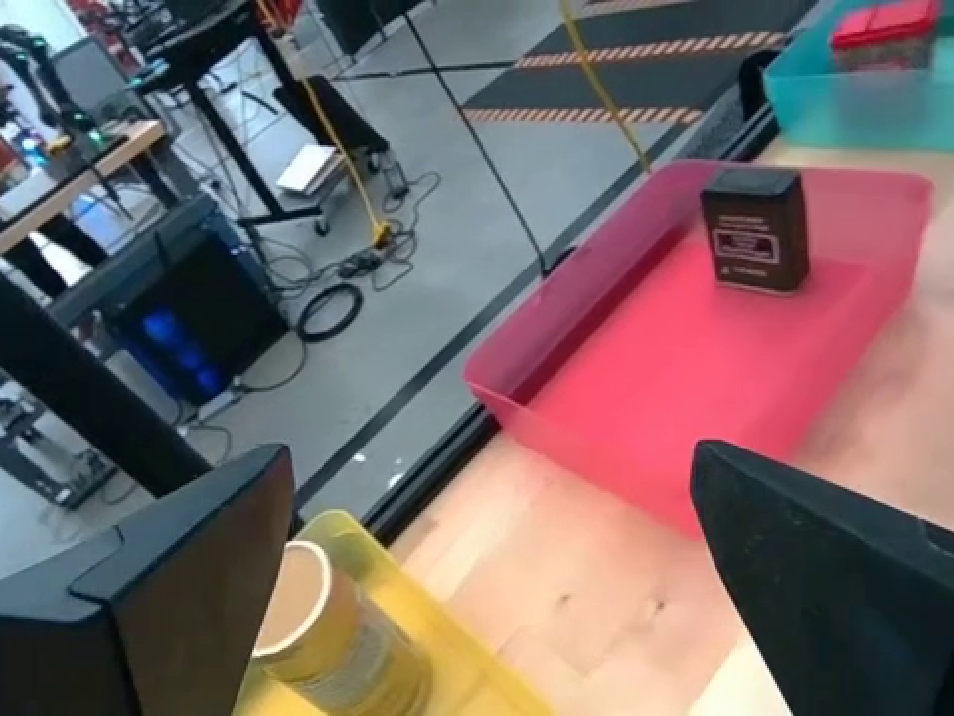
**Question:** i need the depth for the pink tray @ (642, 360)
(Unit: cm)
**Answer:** 45.8

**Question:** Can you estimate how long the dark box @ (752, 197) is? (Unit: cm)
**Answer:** 8.4

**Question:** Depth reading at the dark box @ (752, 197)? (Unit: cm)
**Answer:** 40.9

